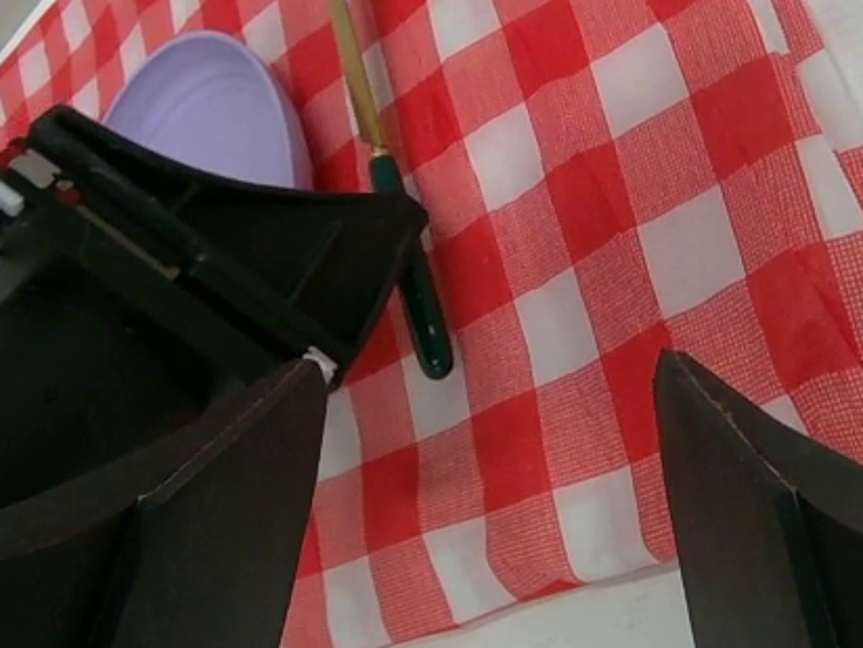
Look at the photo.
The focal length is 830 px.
The left/right gap between the gripper fingers and the knife measures 2.8 centimetres to the left.
Depth-wise, along the approach, the knife lies in front of the fingers by 9.6 centimetres.
